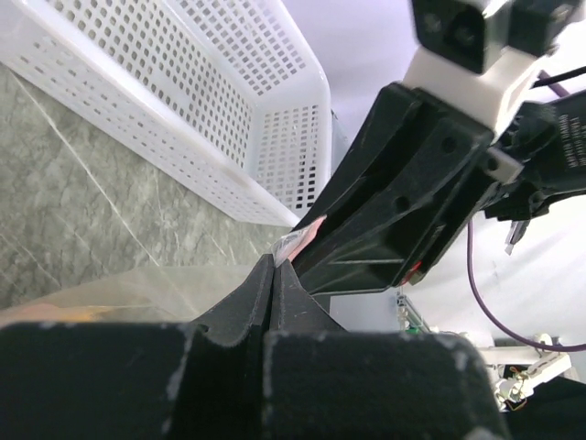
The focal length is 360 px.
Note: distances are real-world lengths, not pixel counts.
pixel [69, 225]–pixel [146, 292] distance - 8.5 cm
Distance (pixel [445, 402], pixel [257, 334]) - 4.8 cm
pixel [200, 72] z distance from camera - 42.3 cm
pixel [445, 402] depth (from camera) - 2.9 cm
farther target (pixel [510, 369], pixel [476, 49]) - pixel [510, 369]
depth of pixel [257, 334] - 7.2 cm
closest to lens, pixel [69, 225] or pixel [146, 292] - pixel [69, 225]
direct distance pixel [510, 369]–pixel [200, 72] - 119.5 cm
